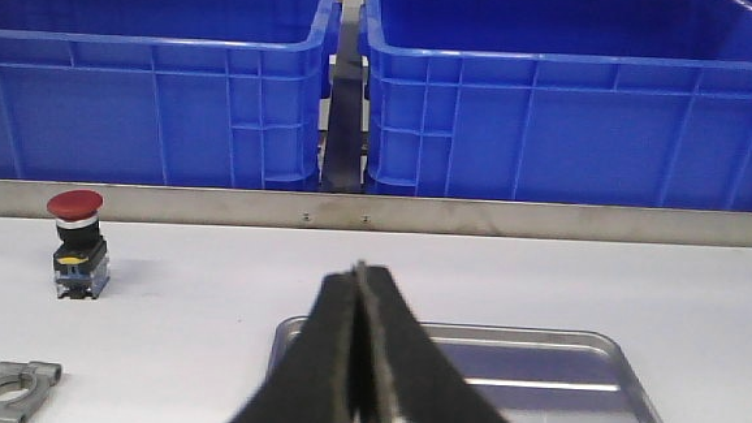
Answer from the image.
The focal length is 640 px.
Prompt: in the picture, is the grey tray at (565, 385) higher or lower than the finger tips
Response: Lower

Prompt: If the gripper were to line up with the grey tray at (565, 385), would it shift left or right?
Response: Right

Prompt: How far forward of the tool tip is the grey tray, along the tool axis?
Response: 233 mm

